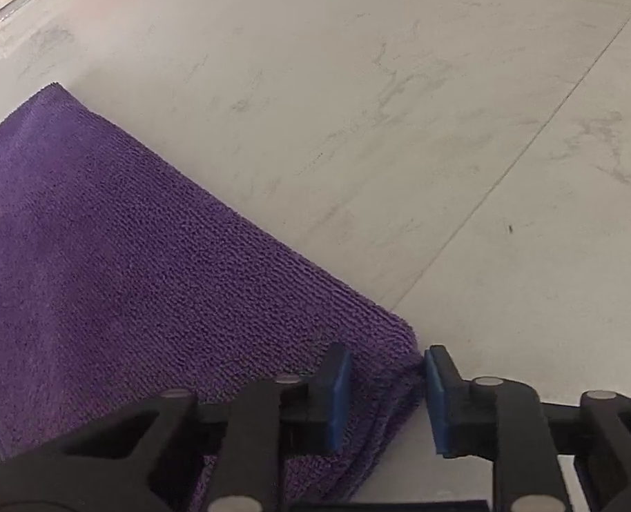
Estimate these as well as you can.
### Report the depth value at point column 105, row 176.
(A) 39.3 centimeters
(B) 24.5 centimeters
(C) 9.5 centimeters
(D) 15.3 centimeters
B

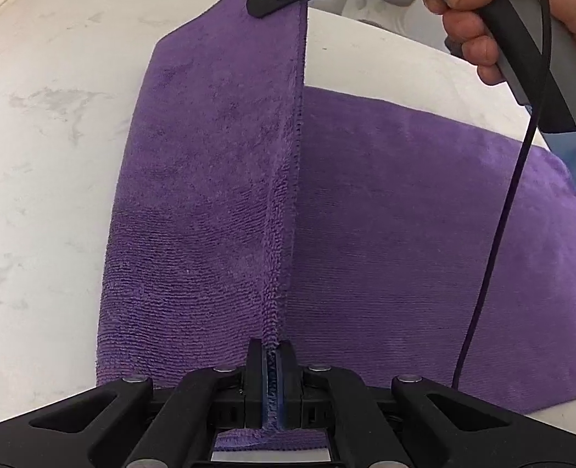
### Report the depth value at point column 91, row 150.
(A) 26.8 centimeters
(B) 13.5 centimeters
A

